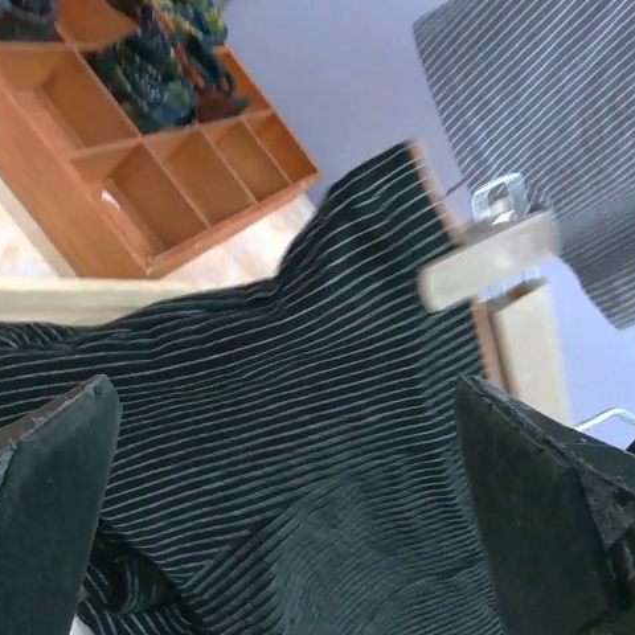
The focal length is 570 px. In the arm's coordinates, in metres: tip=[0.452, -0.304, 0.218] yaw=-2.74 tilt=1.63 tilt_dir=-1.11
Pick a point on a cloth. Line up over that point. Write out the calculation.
Cloth: pixel (286, 525)
Where the gripper would land: (10, 594)
Error right in the picture ≈ 0.081 m
Error up in the picture ≈ 0.022 m
Picture right, in the arm's axes = (cos(yaw), sin(yaw)) = (cos(-2.74), sin(-2.74)) = (-0.920, -0.391)
Picture up, in the arm's axes = (-sin(yaw), cos(yaw)) = (0.391, -0.920)
Move = error right · picture right + error up · picture up = 0.081 · (-0.920, -0.391) + 0.022 · (0.391, -0.920) = (-0.066, -0.052) m
Target = tip + move = (0.452, -0.304) + (-0.066, -0.052) = (0.386, -0.356) m
Length of the move = √((-0.066)² + (-0.052)²) = 0.084 m
Lined up already (within 0.02 m)? 0.084 ≥ 0.02, so no
